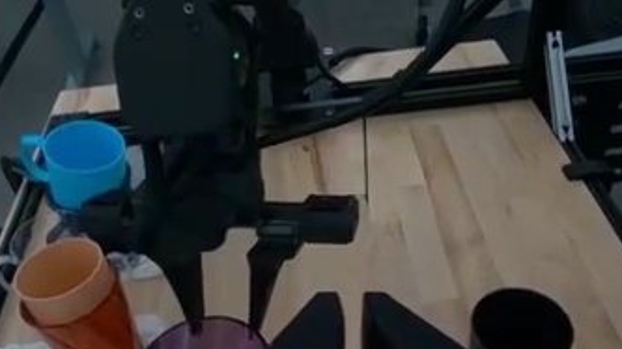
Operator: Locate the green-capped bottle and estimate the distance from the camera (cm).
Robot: no green-capped bottle visible
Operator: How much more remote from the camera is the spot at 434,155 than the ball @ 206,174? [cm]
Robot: ball not visible
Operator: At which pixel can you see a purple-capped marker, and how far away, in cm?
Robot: purple-capped marker not found
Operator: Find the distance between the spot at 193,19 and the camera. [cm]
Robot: ~29.2 cm
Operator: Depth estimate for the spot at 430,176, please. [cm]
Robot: ~80.7 cm
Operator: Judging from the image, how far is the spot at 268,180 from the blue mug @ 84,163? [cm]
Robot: ~24.7 cm
